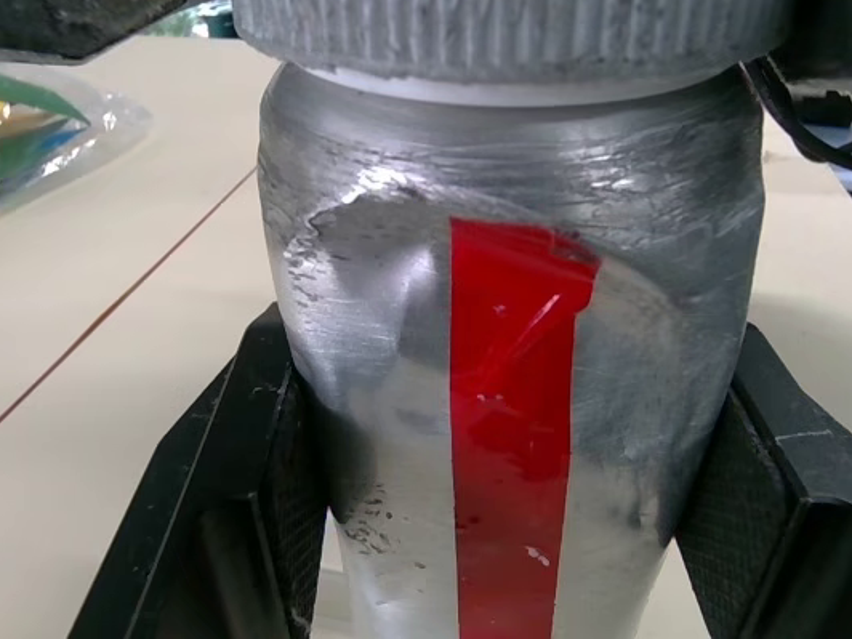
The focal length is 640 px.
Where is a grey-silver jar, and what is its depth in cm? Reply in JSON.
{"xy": [522, 349], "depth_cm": 5.7}
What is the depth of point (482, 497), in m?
0.065
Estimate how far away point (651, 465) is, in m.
0.064
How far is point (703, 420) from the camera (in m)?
0.065
